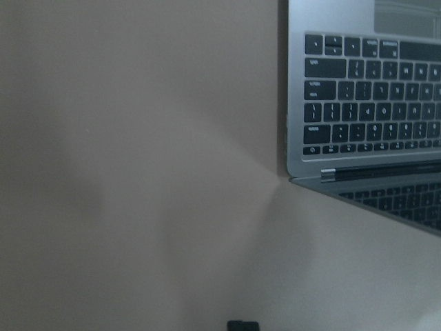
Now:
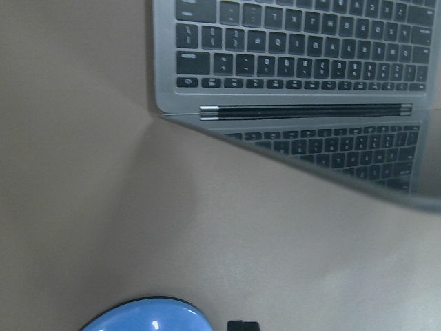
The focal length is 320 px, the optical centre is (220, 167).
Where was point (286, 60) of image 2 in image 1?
[390, 125]
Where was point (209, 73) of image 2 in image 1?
[329, 141]
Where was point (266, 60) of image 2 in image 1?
[374, 127]
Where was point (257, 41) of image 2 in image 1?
[367, 111]
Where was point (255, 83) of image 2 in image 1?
[365, 147]
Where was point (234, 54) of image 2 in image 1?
[349, 124]
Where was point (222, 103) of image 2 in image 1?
[338, 166]
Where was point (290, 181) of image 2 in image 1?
[391, 230]
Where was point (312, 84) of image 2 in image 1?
[412, 144]
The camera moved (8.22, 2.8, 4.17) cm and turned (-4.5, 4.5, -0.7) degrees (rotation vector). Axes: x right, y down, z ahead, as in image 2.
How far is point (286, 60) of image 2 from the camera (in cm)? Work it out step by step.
In image 1: (390, 125)
Lens distortion: small
With the camera's turn undone = (390, 125) rotated by (4.5, -4.5, 0.7) degrees = (362, 103)
Shift in x = 362 - 286 = 76 px
Pixels from centre = 362 - 220 = 142 px
Depth = (focal length · move right - pixels from centre · move ahead) / shift = (320 · 8.22 - 142 · 4.17) / 76 = (2630.4 - 592.14) / 76 = 2038.26 / 76 = 26.8 cm
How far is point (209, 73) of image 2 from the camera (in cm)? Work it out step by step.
In image 1: (329, 141)
Lens distortion: small
With the camera's turn undone = (329, 141) rotated by (4.5, -4.5, 0.7) degrees = (303, 118)
Shift in x = 303 - 209 = 94 px
Pixels from centre = 303 - 220 = 83 px
Depth = (focal length · move right - pixels from centre · move ahead) / shift = (320 · 8.22 - 83 · 4.17) / 94 = (2630.4 - 346.11) / 94 = 2284.29 / 94 = 24.3 cm
